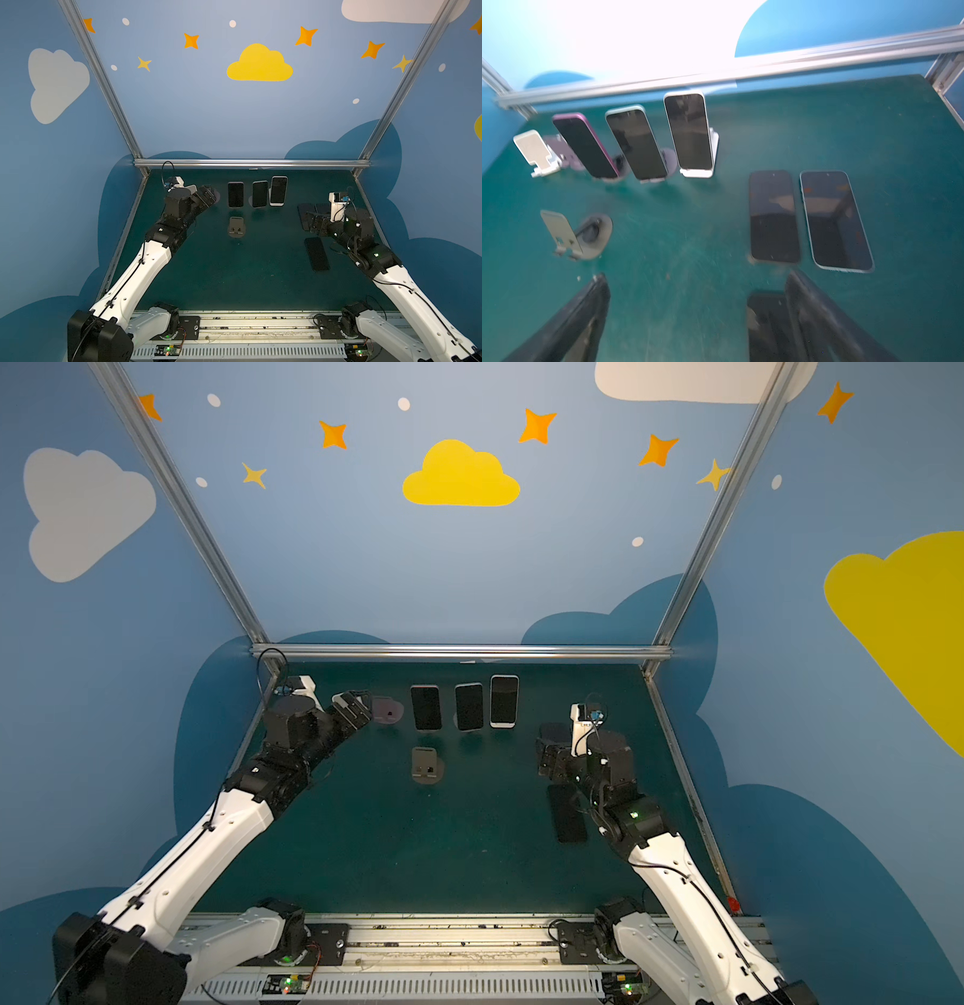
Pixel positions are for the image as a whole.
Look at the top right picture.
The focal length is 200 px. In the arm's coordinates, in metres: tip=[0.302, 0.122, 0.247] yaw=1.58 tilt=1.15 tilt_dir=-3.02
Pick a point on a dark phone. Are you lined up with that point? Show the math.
Dark phone: at (767, 323)
Going straight down, the gripper lands at: (733, 319)
Error right in the image ≈ 0.043 m
Error up in the image ≈ -0.006 m
Image right, in the arm's axes = (cos(yaw), sin(yaw)) = (cos(1.58), sin(1.58)) = (-0.009, 1.000)
Image up, in the arm's axes = (-sin(yaw), cos(yaw)) = (-1.000, -0.009)
Move = error right * image right + error up * image up = 0.043 * (-0.009, 1.000) + (-0.006) * (-1.000, -0.009) = (0.006, 0.043) m
Target = tip + move = (0.302, 0.122) + (0.006, 0.043) = (0.308, 0.165) m
Length of the move = sqrt(0.006^2 + 0.043^2) = 0.043 m
Lined up (within 0.02 m)? 0.043 >= 0.02, so no
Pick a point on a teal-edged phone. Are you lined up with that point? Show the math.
Teal-edged phone: at (635, 142)
Going straight down, the gripper lands at: (733, 319)
Error right in the image ≈ -0.132 m
Error up in the image ≈ 0.236 m
Image right, in the arm's axes = (cos(yaw), sin(yaw)) = (cos(1.58), sin(1.58)) = (-0.009, 1.000)
Image up, in the arm's axes = (-sin(yaw), cos(yaw)) = (-1.000, -0.009)
Move = error right * image right + error up * image up = -0.132 * (-0.009, 1.000) + 0.236 * (-1.000, -0.009) = (-0.235, -0.134) m
Target = tip + move = (0.302, 0.122) + (-0.235, -0.134) = (0.067, -0.012) m
Length of the move = sqrt((-0.235)^2 + (-0.134)^2) = 0.271 m
Lined up (within 0.02 m)? 0.271 >= 0.02, so no
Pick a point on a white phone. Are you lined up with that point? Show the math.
White phone: at (689, 132)
Going straight down, the gripper lands at: (733, 319)
Error right in the image ≈ -0.036 m
Error up in the image ≈ 0.249 m
Image right, in the arm's axes = (cos(yaw), sin(yaw)) = (cos(1.58), sin(1.58)) = (-0.009, 1.000)
Image up, in the arm's axes = (-sin(yaw), cos(yaw)) = (-1.000, -0.009)
Move = error right * image right + error up * image up = -0.036 * (-0.009, 1.000) + 0.249 * (-1.000, -0.009) = (-0.249, -0.038) m
Target = tip + move = (0.302, 0.122) + (-0.249, -0.038) = (0.053, 0.084) m
Length of the move = sqrt((-0.249)^2 + (-0.038)^2) = 0.252 m
Lined up (within 0.02 m)? 0.252 >= 0.02, so no
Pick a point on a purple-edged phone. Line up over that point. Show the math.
Purple-edged phone: at (585, 145)
Going straight down, the gripper lands at: (733, 319)
Error right in the image ≈ -0.234 m
Error up in the image ≈ 0.249 m
Image right, in the arm's axes = (cos(yaw), sin(yaw)) = (cos(1.58), sin(1.58)) = (-0.009, 1.000)
Image up, in the arm's axes = (-sin(yaw), cos(yaw)) = (-1.000, -0.009)
Move = error right * image right + error up * image up = -0.234 * (-0.009, 1.000) + 0.249 * (-1.000, -0.009) = (-0.247, -0.236) m
Target = tip + move = (0.302, 0.122) + (-0.247, -0.236) = (0.055, -0.114) m
Length of the move = sqrt((-0.247)^2 + (-0.236)^2) = 0.342 m
Already lined up (within 0.02 m)? 0.342 >= 0.02, so no
